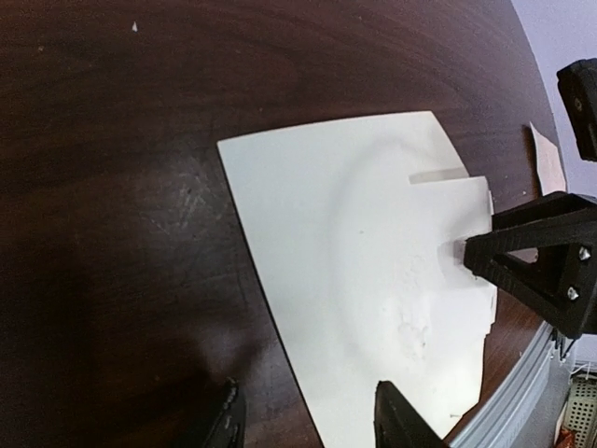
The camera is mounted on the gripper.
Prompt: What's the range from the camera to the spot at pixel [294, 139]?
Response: 13.1 centimetres

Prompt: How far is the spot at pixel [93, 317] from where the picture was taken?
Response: 8.5 centimetres

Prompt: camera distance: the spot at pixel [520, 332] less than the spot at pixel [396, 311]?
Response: no

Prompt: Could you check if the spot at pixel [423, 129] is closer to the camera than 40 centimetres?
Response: yes

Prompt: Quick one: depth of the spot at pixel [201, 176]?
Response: 10.9 centimetres

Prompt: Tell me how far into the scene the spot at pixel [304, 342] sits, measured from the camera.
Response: 12.8 centimetres

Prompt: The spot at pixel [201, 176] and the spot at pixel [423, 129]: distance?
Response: 14.4 centimetres

